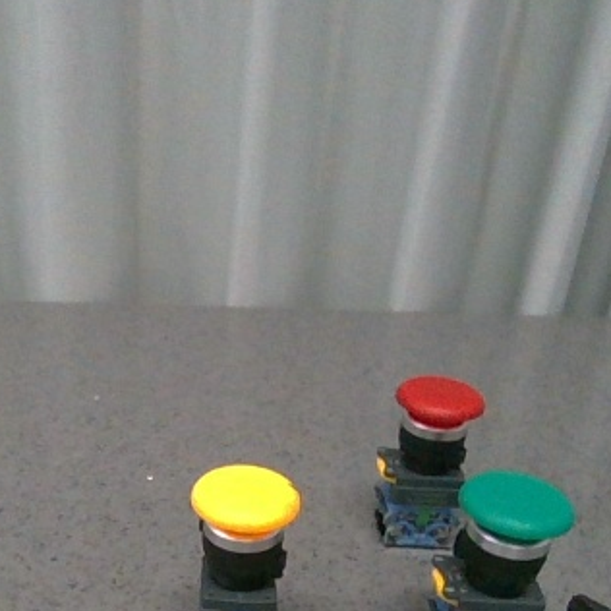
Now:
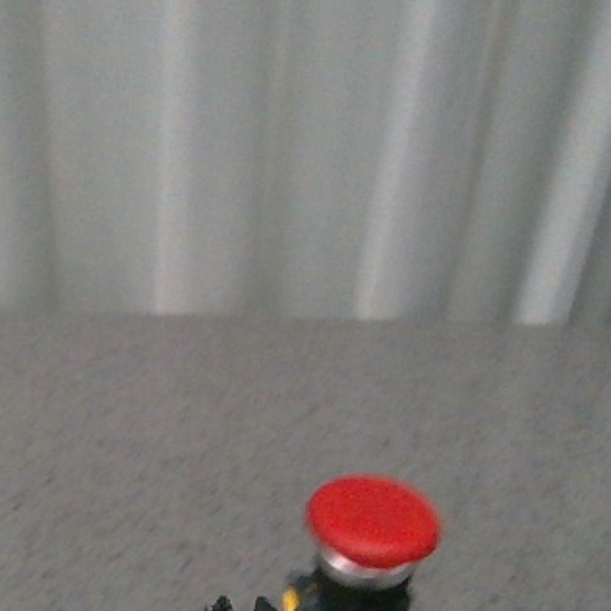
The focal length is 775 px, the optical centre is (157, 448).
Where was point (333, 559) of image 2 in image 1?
[416, 423]
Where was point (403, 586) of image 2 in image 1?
[460, 442]
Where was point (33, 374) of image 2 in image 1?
[139, 347]
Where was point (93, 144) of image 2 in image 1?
[182, 167]
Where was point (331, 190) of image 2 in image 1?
[372, 204]
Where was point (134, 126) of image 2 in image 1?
[217, 153]
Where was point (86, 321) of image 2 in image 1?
[170, 311]
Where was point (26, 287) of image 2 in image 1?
[120, 283]
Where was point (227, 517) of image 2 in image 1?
[313, 438]
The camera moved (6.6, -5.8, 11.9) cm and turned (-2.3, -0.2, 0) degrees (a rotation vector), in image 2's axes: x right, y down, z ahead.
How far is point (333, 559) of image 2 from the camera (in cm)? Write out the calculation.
Same point in image 1: (416, 423)
Lens distortion: small
Corrected for the turn = (416, 423) rotated by (2.3, 0.2, 0) degrees = (420, 392)
Disparity in y = 392 − 559 = -167 px
Pixels from centre = 392 − 448 = -56 px
Depth = (focal length × move down − pixels from centre × move ahead) / disparity = (775 × (-5.8) − (-56) × 11.9) / (-167) = (-4495 − (-666.4)) / (-167) = -3828.6 / (-167) = 22.9 cm
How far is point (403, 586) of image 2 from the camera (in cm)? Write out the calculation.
Same point in image 1: (460, 442)
Lens distortion: small
Corrected for the turn = (460, 442) rotated by (2.3, 0.2, 0) degrees = (463, 411)
Disparity in y = 411 − 586 = -175 px
Pixels from centre = 411 − 448 = -37 px
Depth = (focal length × move down − pixels from centre × move ahead) / disparity = (775 × (-5.8) − (-37) × 11.9) / (-175) = (-4495 − (-440.3)) / (-175) = -4054.7 / (-175) = 23.2 cm
